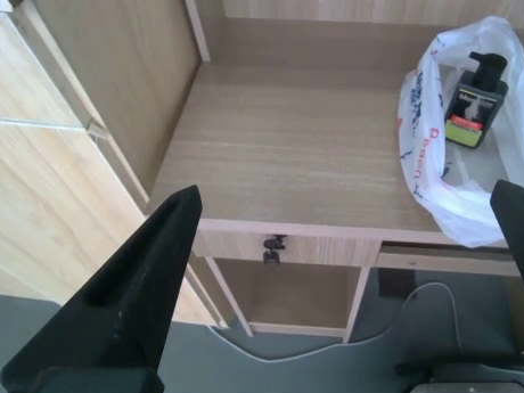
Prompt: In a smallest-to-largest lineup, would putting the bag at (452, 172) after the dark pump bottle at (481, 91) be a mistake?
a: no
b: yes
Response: a

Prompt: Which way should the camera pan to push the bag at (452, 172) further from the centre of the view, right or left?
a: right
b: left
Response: b

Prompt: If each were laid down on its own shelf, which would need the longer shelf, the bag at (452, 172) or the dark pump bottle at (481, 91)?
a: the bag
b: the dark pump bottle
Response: a

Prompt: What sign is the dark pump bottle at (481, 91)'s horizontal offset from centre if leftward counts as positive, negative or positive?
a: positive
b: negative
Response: b

